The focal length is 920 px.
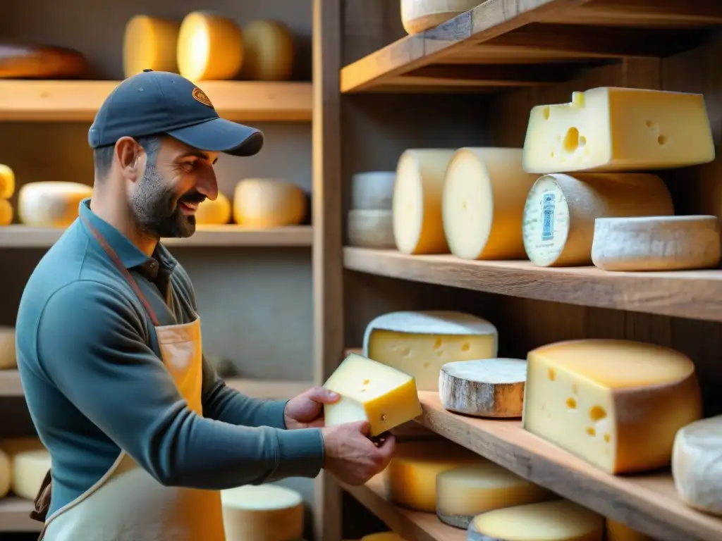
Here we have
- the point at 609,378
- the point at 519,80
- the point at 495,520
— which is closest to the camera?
the point at 609,378

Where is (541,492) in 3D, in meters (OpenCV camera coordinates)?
(0.40, 0.49, 2.02)

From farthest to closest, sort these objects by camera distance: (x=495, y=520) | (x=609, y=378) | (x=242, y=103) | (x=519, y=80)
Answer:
(x=242, y=103) > (x=519, y=80) > (x=495, y=520) > (x=609, y=378)

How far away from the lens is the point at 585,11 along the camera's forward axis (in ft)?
4.98

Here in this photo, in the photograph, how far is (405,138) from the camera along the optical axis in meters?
2.65

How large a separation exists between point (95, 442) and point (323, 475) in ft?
3.33

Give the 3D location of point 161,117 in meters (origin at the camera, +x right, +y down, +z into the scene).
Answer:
(-0.38, -0.29, 1.75)

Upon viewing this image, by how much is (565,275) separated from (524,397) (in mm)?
349

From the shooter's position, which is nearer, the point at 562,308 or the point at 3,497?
the point at 562,308

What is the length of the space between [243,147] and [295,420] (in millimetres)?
647

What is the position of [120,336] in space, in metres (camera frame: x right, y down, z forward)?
(-0.42, 0.12, 1.61)

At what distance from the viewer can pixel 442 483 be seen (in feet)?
6.77

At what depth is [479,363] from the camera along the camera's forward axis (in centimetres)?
207

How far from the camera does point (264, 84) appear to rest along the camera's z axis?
2.81 meters

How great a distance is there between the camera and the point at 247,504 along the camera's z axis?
109 inches

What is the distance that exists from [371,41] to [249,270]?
97 cm

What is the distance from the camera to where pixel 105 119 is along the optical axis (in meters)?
1.78

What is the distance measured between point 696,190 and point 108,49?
6.98ft

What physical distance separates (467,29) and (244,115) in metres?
1.40

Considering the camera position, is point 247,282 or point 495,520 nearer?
point 495,520

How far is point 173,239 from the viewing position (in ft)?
9.39

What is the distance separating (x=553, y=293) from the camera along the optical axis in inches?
62.7
